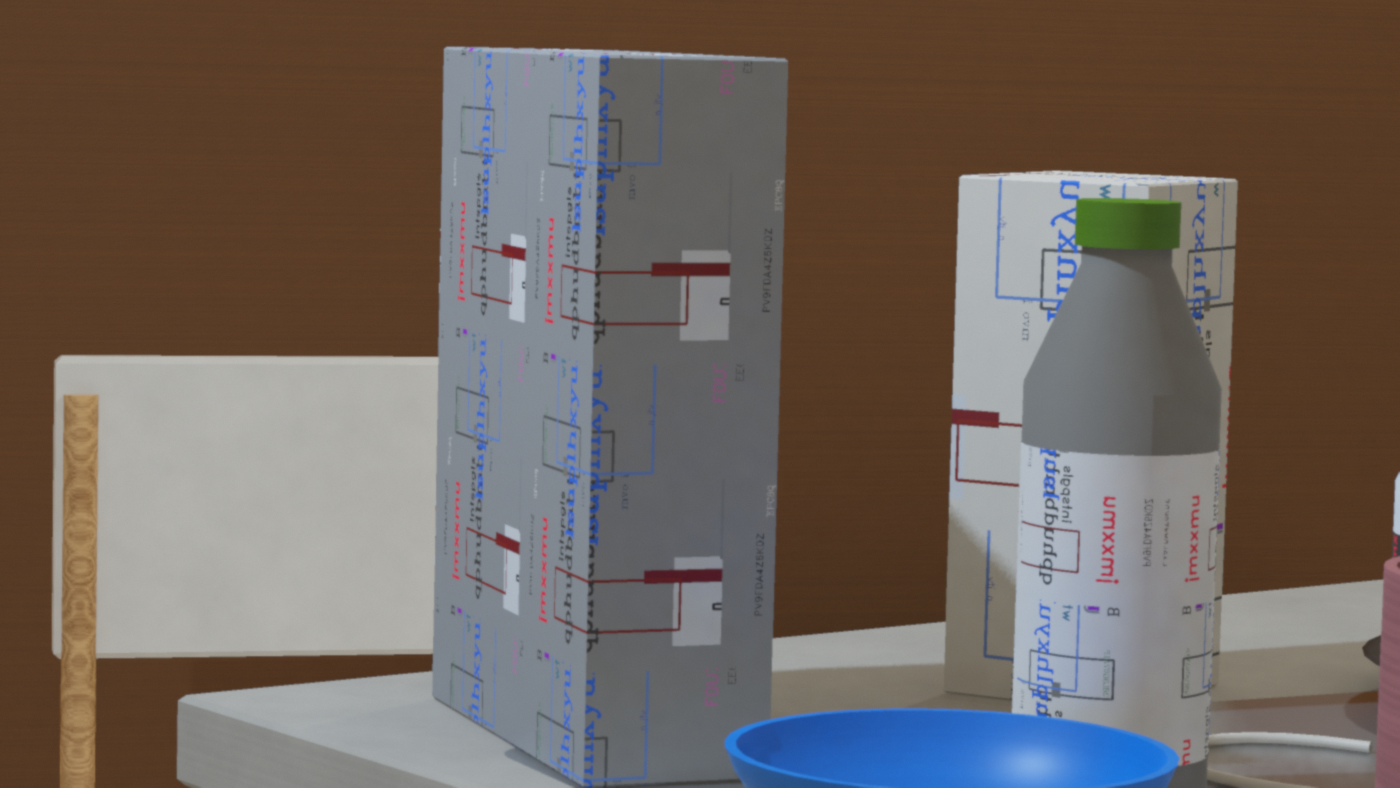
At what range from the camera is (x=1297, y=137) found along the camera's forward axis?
4.08 meters

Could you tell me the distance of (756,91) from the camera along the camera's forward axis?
3.681 feet

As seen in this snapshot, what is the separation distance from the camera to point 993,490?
1.29m

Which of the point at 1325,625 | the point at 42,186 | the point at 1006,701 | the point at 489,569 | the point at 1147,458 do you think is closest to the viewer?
the point at 1147,458

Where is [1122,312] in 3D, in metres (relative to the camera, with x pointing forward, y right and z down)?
(1.095, 0.119, -0.023)

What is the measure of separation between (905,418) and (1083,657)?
9.566 feet

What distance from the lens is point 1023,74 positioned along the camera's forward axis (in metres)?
4.00

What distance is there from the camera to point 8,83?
376.7 cm

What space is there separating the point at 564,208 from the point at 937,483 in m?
2.91

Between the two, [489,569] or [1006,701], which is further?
[1006,701]

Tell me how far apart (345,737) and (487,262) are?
0.15 metres

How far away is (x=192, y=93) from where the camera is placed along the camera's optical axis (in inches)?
149.96

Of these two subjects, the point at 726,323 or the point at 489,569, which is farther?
the point at 489,569

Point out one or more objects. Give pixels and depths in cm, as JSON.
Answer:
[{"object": "box", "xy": [609, 404], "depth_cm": 111.6}]

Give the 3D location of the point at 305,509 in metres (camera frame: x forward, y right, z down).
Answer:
(3.166, -0.322, 0.094)

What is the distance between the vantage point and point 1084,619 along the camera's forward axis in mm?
1095

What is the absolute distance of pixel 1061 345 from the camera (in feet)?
3.61

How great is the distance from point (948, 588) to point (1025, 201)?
133 mm
